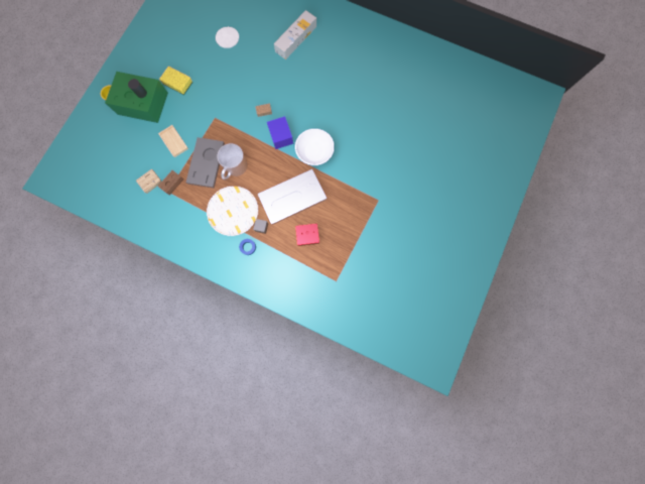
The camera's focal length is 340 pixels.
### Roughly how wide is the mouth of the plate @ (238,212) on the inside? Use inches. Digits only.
6.6

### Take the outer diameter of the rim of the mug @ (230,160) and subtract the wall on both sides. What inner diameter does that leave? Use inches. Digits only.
3.1

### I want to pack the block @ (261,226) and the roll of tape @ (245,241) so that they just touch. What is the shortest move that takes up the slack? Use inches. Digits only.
1.2

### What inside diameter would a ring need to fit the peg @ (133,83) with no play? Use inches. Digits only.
1.4

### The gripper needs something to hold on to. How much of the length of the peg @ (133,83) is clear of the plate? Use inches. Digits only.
2.0

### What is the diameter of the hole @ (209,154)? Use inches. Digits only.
1.8

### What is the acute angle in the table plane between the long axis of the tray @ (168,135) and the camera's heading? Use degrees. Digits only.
34

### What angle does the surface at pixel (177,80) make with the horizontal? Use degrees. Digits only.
0

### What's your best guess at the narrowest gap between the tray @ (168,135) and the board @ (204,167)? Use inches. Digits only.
1.1

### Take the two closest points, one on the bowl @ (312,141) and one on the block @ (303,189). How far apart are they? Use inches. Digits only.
0.6

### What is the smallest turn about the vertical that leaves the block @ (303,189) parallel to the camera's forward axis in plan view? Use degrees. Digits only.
65

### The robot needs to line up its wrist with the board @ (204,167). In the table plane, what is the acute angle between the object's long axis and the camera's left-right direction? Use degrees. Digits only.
80

